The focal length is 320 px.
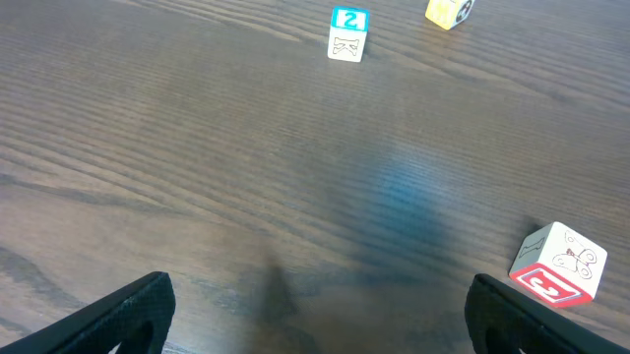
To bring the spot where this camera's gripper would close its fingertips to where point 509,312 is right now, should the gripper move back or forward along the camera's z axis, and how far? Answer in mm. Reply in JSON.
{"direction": "back", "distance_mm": 21}

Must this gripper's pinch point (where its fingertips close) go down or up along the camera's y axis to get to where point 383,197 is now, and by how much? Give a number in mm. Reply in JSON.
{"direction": "up", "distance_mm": 21}

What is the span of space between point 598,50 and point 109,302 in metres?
0.426

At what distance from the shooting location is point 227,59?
269 mm

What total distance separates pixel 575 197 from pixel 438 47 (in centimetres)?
16.7

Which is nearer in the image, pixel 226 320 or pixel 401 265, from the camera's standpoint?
pixel 226 320

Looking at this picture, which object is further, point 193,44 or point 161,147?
point 193,44

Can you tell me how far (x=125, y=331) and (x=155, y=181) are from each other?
0.494 feet

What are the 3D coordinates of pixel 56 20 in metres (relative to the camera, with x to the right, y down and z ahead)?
(-0.232, -0.140, 0.281)

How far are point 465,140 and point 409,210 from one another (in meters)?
0.079

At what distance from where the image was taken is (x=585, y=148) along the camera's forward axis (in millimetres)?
244

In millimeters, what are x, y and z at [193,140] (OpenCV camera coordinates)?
(-88, -26, 225)

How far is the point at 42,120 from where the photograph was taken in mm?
226

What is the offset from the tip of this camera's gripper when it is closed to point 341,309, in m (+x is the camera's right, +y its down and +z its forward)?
(0.014, 0.039, 0.080)

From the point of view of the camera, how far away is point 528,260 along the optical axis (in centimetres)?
17.7

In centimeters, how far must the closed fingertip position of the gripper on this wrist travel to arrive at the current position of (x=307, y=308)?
8.8

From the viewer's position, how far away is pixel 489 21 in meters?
0.321

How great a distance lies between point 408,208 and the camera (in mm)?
208

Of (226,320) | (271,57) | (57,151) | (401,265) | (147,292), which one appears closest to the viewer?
(147,292)

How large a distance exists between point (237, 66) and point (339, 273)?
186 millimetres

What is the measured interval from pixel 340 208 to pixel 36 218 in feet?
0.603

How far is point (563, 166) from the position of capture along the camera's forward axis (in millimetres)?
234

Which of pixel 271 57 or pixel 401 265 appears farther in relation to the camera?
pixel 271 57

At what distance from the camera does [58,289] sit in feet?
0.562

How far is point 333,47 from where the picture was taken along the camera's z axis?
26.7 centimetres

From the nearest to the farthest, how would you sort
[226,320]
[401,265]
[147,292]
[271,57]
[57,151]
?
[147,292], [226,320], [401,265], [57,151], [271,57]

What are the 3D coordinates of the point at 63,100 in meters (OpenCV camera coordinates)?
(-0.190, -0.057, 0.236)
